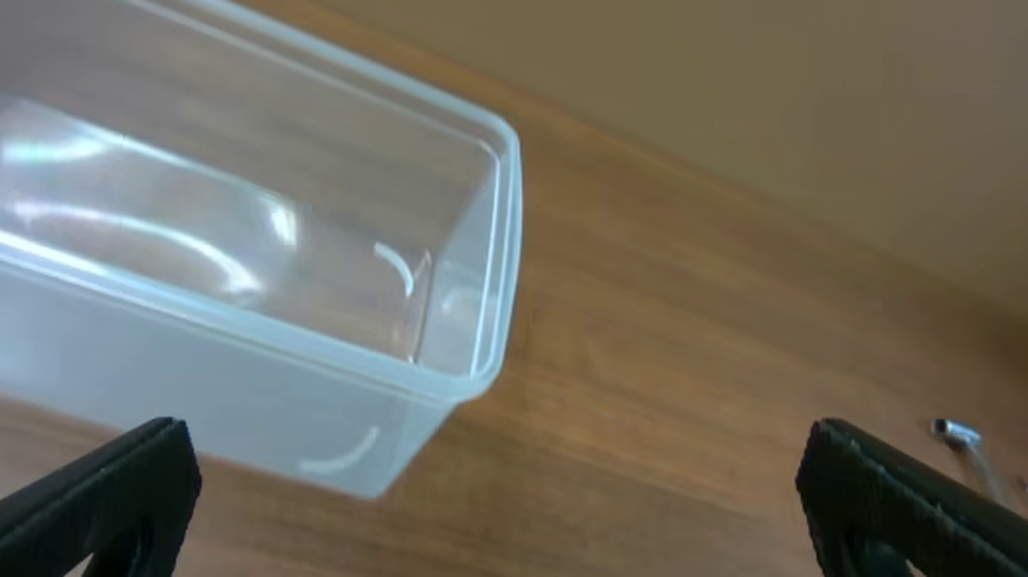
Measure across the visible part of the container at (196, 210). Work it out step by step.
True size ≈ 19.9 cm
Edges: (100, 422), (219, 0)
Size in the image = √((219 - 100)² + (422 - 0)²) = 438 px
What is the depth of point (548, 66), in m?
0.615
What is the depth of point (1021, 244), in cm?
69.0
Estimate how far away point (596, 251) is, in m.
0.472
